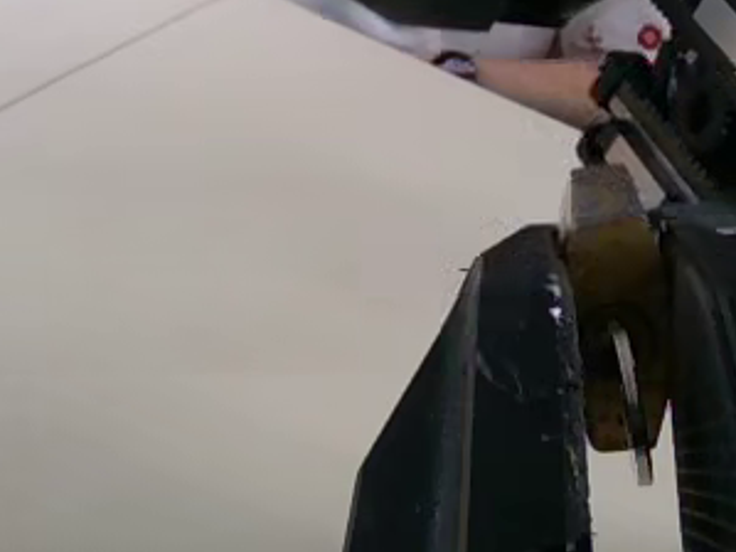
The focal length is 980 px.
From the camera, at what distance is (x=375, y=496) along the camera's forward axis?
0.226ft

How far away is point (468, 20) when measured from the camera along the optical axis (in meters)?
0.195

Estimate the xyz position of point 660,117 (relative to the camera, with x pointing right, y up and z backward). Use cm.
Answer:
(5.6, 3.0, -17.9)

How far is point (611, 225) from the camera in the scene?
98 millimetres

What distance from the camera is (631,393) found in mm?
92

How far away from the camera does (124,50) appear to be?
515 mm

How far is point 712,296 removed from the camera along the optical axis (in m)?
0.078

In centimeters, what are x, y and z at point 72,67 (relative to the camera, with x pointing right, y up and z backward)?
(-14.0, 10.1, -48.2)

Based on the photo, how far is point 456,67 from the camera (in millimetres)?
768

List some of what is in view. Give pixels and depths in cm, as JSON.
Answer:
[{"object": "padlock", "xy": [614, 304], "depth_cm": 9.7}]

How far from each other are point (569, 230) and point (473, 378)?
0.109ft

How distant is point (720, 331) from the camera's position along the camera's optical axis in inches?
2.90
